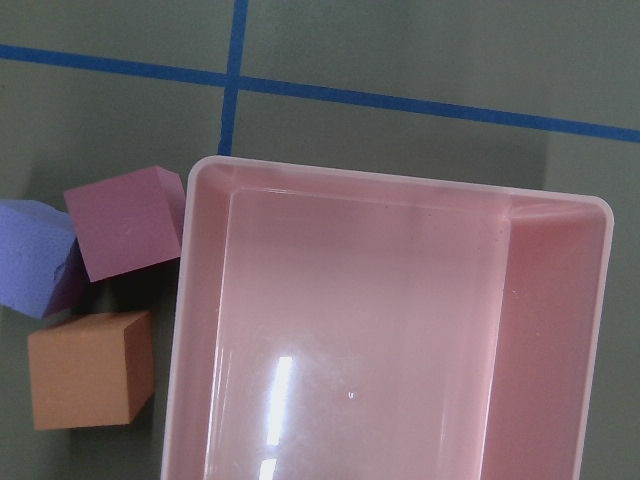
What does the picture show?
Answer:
An empty pink tray sits on a grey surface with blue lines, next to three coloured blocks.
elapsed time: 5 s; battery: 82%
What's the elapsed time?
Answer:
The elapsed time is 5 s.
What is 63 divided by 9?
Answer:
63 divided by 9 is 7.
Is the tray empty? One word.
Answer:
Yes
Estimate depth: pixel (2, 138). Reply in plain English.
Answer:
The range from the camera to pixel (2, 138) is 34.0 centimeters.
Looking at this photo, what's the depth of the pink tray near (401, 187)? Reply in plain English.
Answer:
The pink tray near (401, 187) lies at roughly 27.9 centimeters from the camera.
